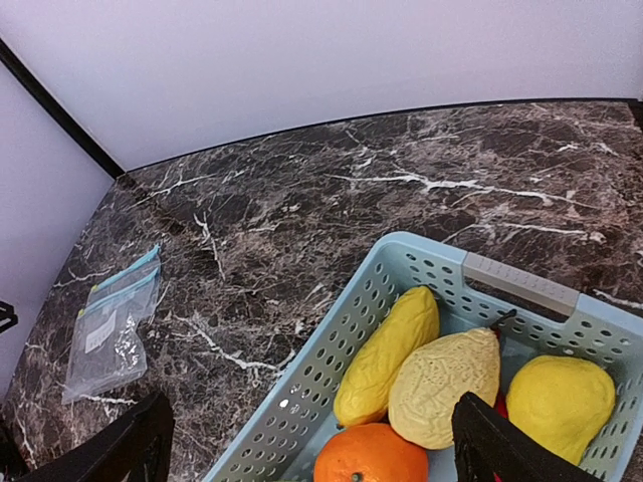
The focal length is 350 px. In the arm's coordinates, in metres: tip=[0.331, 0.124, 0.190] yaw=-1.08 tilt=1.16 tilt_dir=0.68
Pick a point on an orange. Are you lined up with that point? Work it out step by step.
Orange: pixel (367, 452)
Spot straight below the gripper: (396, 442)
Gap right in the picture ~ -0.017 m
Gap up in the picture ~ -0.006 m
Picture right, in the arm's axes = (cos(yaw), sin(yaw)) = (cos(-1.08), sin(-1.08)) = (0.471, -0.882)
Picture up, in the arm's axes = (-sin(yaw), cos(yaw)) = (0.882, 0.471)
Move = gap right * picture right + gap up * picture up = -0.017 * (0.471, -0.882) + (-0.006) * (0.882, 0.471) = (-0.013, 0.012) m
Target = tip + move = (0.331, 0.124) + (-0.013, 0.012) = (0.318, 0.136) m
Distance to move = sqrt((-0.013)**2 + 0.012**2) = 0.018 m
Lined up (within 0.02 m)? 0.018 < 0.02, so yes
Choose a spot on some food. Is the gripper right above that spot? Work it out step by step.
Food: pixel (412, 325)
Spot straight below the gripper: (396, 442)
Gap right in the picture ~ 0.018 m
Gap up in the picture ~ 0.082 m
Picture right, in the arm's axes = (cos(yaw), sin(yaw)) = (cos(-1.08), sin(-1.08)) = (0.471, -0.882)
Picture up, in the arm's axes = (-sin(yaw), cos(yaw)) = (0.882, 0.471)
Move = gap right * picture right + gap up * picture up = 0.018 * (0.471, -0.882) + 0.082 * (0.882, 0.471) = (0.081, 0.023) m
Target = tip + move = (0.331, 0.124) + (0.081, 0.023) = (0.412, 0.147) m
Distance to move = sqrt(0.081**2 + 0.023**2) = 0.084 m
Lined up (within 0.02 m)? 0.084 >= 0.02, so no
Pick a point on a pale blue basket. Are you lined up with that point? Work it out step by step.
Pale blue basket: pixel (277, 446)
Spot straight below the gripper: (396, 442)
Gap right in the picture ~ -0.093 m
Gap up in the picture ~ 0.003 m
Picture right, in the arm's axes = (cos(yaw), sin(yaw)) = (cos(-1.08), sin(-1.08)) = (0.471, -0.882)
Picture up, in the arm's axes = (-sin(yaw), cos(yaw)) = (0.882, 0.471)
Move = gap right * picture right + gap up * picture up = -0.093 * (0.471, -0.882) + 0.003 * (0.882, 0.471) = (-0.041, 0.083) m
Target = tip + move = (0.331, 0.124) + (-0.041, 0.083) = (0.290, 0.207) m
Distance to move = sqrt((-0.041)**2 + 0.083**2) = 0.093 m
Lined up (within 0.02 m)? 0.093 >= 0.02, so no
